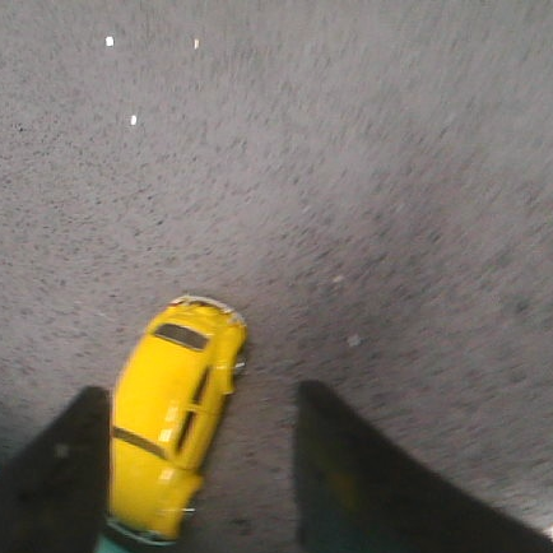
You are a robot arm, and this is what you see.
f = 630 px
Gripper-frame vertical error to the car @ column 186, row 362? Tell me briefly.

It's 5.8cm down in the gripper's frame.

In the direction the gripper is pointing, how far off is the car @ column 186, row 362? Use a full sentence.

Ignoring sideways offset, the car @ column 186, row 362 is ahead of the fingertips along the gripper's pointing direction by 14.7cm.

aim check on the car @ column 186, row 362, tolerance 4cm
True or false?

false

